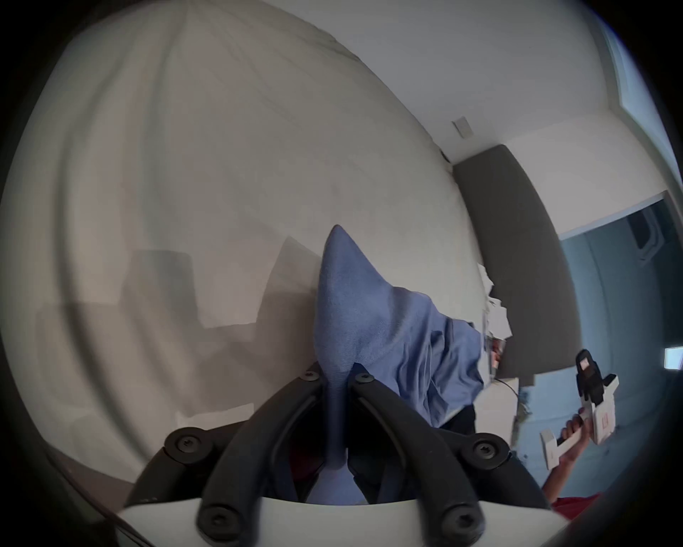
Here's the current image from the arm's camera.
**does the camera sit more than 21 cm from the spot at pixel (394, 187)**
Yep

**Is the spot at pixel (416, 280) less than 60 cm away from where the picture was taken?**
Yep

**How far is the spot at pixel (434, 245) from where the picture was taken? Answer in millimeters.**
Approximately 428 mm.

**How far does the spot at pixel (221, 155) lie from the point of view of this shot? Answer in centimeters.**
It's roughly 13.7 cm from the lens.

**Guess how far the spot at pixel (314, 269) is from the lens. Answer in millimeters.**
I'd say 183 mm.

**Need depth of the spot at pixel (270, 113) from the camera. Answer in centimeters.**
The depth is 18.6 cm.

